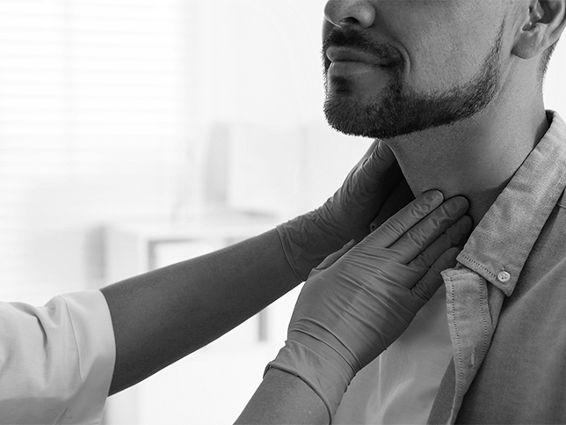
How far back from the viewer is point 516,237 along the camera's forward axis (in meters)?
0.96

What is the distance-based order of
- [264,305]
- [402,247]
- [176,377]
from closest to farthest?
[402,247] < [264,305] < [176,377]

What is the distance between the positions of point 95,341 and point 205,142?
1.89m

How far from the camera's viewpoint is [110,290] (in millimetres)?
1246

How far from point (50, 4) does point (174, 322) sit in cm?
194

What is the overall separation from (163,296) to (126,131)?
1.73 meters

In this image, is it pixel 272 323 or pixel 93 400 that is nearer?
pixel 93 400

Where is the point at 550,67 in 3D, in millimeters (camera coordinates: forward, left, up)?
(3363, -1368, 741)

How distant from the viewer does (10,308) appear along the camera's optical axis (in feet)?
3.86

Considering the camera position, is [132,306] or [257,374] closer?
[132,306]

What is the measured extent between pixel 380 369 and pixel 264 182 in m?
1.93

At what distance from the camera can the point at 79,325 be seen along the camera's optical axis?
1168 millimetres

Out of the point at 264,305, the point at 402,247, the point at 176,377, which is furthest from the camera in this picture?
the point at 176,377

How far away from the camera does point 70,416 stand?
1.16 m

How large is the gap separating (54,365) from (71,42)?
75.6 inches

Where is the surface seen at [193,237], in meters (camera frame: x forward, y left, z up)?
(2.63, 0.35, -0.10)

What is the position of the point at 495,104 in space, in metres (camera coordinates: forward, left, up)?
(1.05, -0.34, 0.17)

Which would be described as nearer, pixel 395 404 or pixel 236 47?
pixel 395 404

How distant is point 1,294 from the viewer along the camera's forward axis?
2.71m

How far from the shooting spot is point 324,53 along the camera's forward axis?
1.11 m

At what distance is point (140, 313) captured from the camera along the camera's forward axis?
1211 mm

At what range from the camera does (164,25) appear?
2.84 meters

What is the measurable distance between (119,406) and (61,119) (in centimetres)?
119
